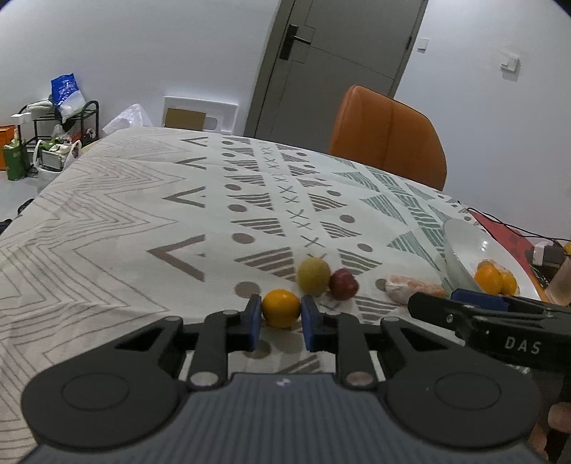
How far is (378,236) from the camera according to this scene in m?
0.285

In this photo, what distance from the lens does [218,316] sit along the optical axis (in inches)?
3.90

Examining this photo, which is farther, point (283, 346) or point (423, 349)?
point (283, 346)

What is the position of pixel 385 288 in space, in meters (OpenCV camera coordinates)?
(0.092, 0.045, 0.224)

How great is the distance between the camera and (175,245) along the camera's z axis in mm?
190

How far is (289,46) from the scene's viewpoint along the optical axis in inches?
49.01

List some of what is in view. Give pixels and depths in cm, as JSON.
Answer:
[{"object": "small round orange-yellow fruit", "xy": [281, 308], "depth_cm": 13.5}, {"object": "yellow-green round fruit", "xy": [313, 276], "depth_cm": 19.1}, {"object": "white ceramic bowl", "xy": [460, 243], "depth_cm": 31.2}, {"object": "patterned white tablecloth", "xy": [143, 221], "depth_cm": 20.2}, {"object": "dark red round fruit", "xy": [343, 284], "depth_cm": 19.3}]

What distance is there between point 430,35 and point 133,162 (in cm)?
178.1

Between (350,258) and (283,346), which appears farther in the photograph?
(350,258)

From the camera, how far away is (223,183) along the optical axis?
0.935ft

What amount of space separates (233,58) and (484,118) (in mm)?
1347

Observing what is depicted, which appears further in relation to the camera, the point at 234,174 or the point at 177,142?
the point at 177,142

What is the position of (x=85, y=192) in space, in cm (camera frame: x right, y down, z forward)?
(-19.7, -4.5, 20.9)

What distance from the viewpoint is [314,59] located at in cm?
130.9

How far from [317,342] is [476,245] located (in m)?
0.359

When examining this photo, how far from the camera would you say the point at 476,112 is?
87.6cm

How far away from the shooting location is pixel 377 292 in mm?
218

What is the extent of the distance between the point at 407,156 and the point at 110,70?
1673 millimetres
